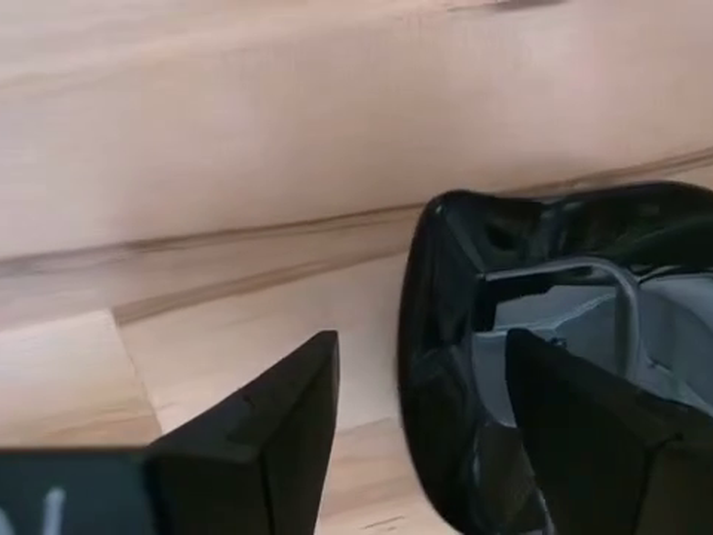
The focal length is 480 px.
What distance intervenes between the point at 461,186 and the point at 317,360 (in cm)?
4.9

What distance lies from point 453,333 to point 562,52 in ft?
0.206

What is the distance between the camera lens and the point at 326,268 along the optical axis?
10.9 centimetres

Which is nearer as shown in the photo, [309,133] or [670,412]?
[670,412]

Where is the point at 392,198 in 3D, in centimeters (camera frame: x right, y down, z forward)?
(0.8, -1.5, 10.5)

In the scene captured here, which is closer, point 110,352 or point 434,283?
point 434,283

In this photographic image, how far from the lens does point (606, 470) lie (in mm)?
66

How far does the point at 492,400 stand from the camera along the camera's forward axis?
0.303 ft

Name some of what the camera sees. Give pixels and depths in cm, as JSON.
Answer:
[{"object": "glossy black rounded dish", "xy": [602, 342], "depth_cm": 8.8}]

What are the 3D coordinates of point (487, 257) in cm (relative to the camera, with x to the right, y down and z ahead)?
(2.4, -0.2, 8.6)

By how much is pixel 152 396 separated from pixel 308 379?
5.6 centimetres

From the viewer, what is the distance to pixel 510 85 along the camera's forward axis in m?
0.099

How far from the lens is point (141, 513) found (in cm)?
3.6

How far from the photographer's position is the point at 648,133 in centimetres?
10.4

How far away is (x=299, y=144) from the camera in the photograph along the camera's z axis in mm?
100

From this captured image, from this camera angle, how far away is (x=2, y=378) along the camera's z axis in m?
0.112

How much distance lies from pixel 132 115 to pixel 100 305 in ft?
0.138
